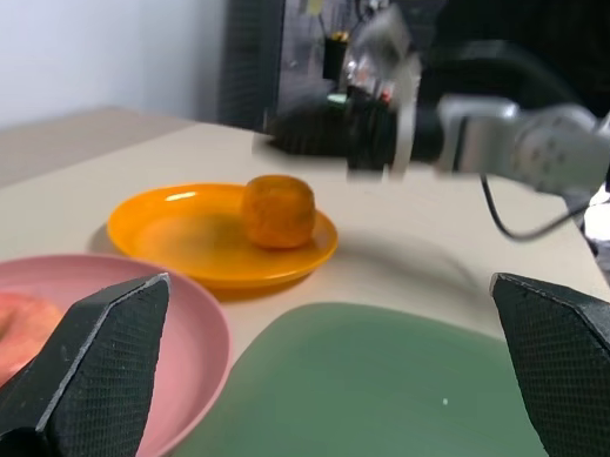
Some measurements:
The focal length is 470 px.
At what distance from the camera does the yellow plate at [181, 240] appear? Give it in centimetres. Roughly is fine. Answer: The camera is 41 centimetres from the yellow plate at [181, 240].
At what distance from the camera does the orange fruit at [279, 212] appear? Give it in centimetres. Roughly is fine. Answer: The camera is 38 centimetres from the orange fruit at [279, 212].
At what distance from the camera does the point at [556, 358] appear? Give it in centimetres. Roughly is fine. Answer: The camera is 8 centimetres from the point at [556, 358].
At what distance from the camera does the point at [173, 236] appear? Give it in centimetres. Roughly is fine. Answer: The camera is 41 centimetres from the point at [173, 236].
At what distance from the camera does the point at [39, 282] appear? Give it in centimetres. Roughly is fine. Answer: The camera is 31 centimetres from the point at [39, 282].
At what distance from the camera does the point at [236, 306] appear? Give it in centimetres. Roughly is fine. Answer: The camera is 33 centimetres from the point at [236, 306].
